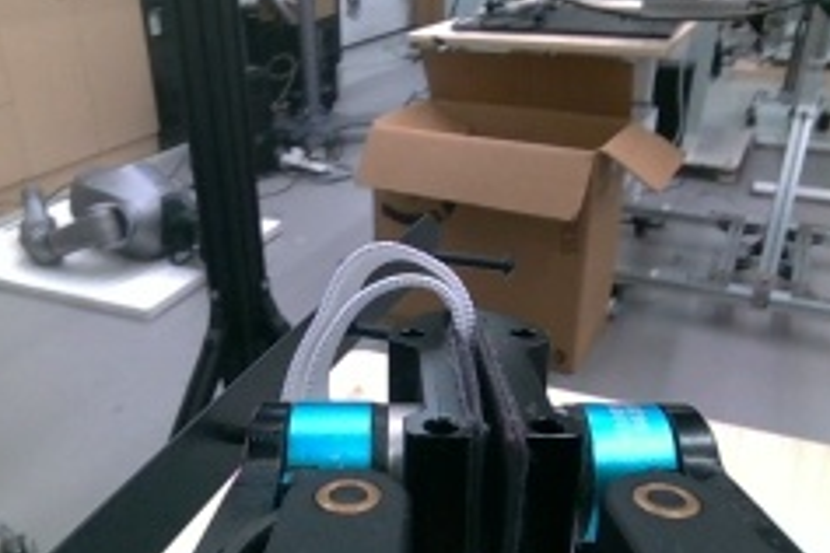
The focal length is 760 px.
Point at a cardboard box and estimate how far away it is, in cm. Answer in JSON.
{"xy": [506, 159], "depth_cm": 153.3}
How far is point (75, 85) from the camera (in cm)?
287.6
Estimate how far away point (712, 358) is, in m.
1.778
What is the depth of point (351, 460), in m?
0.085
